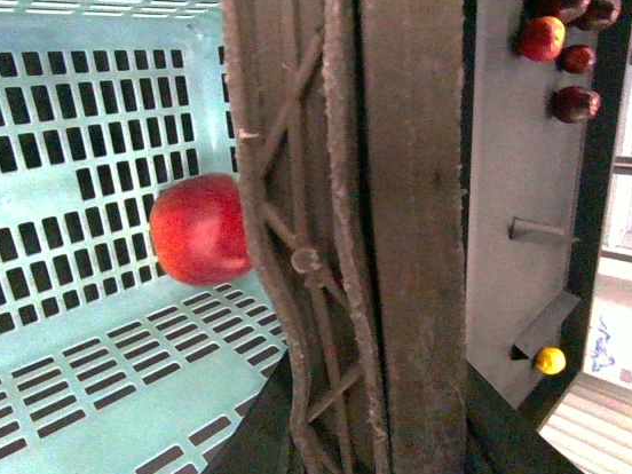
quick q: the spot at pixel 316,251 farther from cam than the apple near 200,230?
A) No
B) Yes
A) No
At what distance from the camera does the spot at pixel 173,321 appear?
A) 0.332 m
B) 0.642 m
A) 0.332 m
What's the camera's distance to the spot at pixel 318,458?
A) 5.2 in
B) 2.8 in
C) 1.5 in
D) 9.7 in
B) 2.8 in
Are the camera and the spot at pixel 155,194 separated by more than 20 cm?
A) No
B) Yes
B) Yes
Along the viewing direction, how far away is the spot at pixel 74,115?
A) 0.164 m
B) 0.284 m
B) 0.284 m
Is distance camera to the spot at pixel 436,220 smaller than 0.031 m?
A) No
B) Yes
A) No
